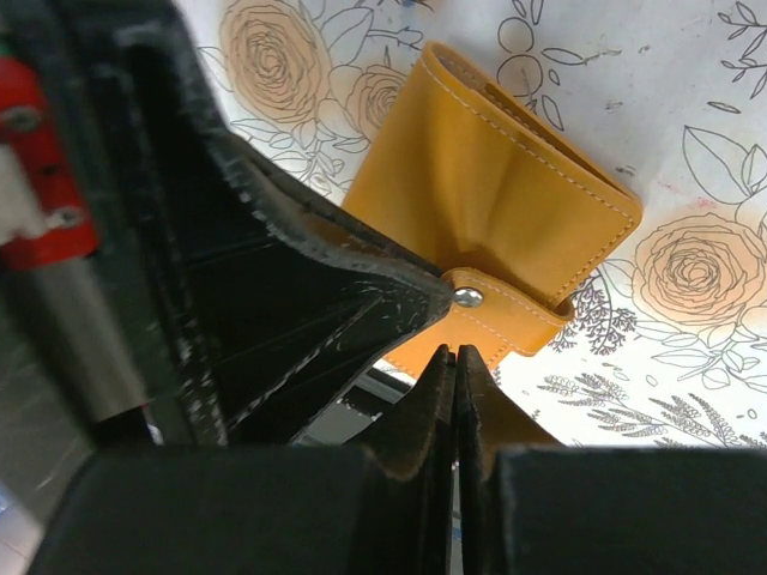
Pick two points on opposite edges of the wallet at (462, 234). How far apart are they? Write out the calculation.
True span ≈ 7.8 cm
Edge pixels: (362, 165), (573, 311)
Span in pixels = √((573 - 362)² + (311 - 165)²) = 257 px
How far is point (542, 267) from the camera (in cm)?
15.2
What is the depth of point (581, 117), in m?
0.14
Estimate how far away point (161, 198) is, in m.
0.06
